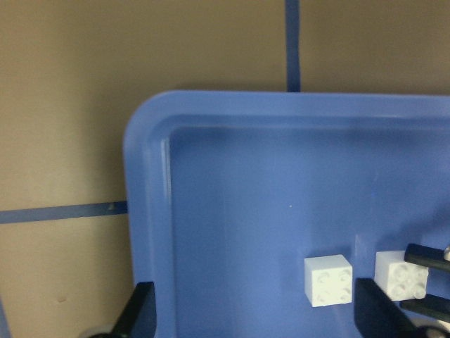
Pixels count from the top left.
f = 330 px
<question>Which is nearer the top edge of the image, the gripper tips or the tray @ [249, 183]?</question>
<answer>the tray @ [249, 183]</answer>
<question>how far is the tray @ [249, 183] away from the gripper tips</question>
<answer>11.2 cm</answer>
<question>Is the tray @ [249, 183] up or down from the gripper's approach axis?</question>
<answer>up</answer>
